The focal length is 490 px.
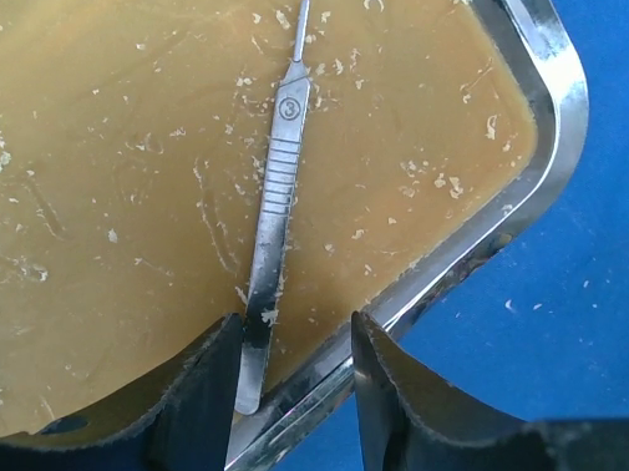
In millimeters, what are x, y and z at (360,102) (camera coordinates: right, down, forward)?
(14, -40, 145)

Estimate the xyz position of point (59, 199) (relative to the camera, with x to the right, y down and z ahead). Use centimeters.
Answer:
(-7.0, -1.0, 13.3)

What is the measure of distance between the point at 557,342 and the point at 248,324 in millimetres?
121

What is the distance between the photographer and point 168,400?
0.083 meters

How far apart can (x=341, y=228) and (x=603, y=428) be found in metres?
0.122

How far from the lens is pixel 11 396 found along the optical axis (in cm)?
14.2

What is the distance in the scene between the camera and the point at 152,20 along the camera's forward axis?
0.418 ft

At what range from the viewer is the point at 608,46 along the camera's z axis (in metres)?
0.162

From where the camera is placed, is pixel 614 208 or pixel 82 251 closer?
pixel 82 251

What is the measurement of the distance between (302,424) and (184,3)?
0.132 m

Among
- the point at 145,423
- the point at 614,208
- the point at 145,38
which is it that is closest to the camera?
the point at 145,423

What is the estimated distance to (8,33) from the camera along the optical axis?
0.395ft

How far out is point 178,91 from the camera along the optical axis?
0.437 feet

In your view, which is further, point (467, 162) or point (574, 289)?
point (574, 289)

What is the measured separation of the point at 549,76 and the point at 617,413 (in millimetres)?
147

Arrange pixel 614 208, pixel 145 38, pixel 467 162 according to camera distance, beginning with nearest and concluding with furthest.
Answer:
pixel 145 38
pixel 467 162
pixel 614 208

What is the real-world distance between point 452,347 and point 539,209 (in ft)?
0.187

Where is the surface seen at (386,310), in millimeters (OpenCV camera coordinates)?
(24, 25, 160)

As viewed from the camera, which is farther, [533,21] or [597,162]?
[597,162]

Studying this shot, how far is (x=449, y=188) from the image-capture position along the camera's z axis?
6.23 inches

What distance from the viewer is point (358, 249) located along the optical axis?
15.6 centimetres

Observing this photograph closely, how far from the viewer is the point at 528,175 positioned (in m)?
0.161

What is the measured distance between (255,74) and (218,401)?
87 millimetres
